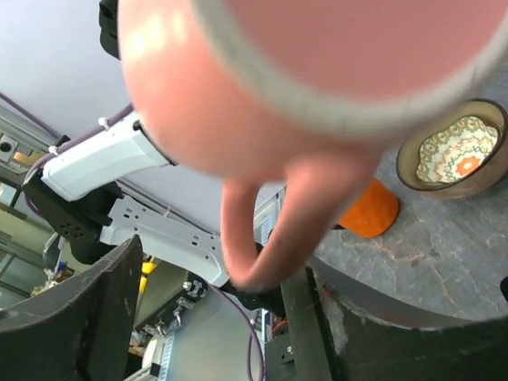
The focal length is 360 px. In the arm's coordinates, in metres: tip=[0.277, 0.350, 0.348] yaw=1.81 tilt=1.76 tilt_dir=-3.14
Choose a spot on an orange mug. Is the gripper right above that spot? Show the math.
Orange mug: pixel (373, 213)
Going straight down, the gripper lands: below the image
Error right in the image ≈ -0.006 m
Error up in the image ≈ 0.294 m
Image right, in the arm's axes = (cos(yaw), sin(yaw)) = (cos(1.81), sin(1.81)) = (-0.237, 0.972)
Image up, in the arm's axes = (-sin(yaw), cos(yaw)) = (-0.972, -0.237)
Move = error right * image right + error up * image up = -0.006 * (-0.237, 0.972) + 0.294 * (-0.972, -0.237) = (-0.284, -0.076) m
Goal = tip + move = (0.277, 0.350) + (-0.284, -0.076) = (-0.007, 0.274) m
Length of the move = sqrt((-0.284)^2 + (-0.076)^2) = 0.294 m
Lined up (within 0.02 m)? 0.294 >= 0.02, so no
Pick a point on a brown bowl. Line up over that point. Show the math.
Brown bowl: pixel (492, 168)
Going straight down, the gripper lands: below the image
Error right in the image ≈ 0.128 m
Error up in the image ≈ 0.220 m
Image right, in the arm's axes = (cos(yaw), sin(yaw)) = (cos(1.81), sin(1.81)) = (-0.237, 0.972)
Image up, in the arm's axes = (-sin(yaw), cos(yaw)) = (-0.972, -0.237)
Move = error right * image right + error up * image up = 0.128 * (-0.237, 0.972) + 0.220 * (-0.972, -0.237) = (-0.244, 0.072) m
Goal = tip + move = (0.277, 0.350) + (-0.244, 0.072) = (0.033, 0.422) m
Length of the move = sqrt((-0.244)^2 + 0.072^2) = 0.254 m
Lined up before the move (within 0.02 m)? 0.254 >= 0.02, so no
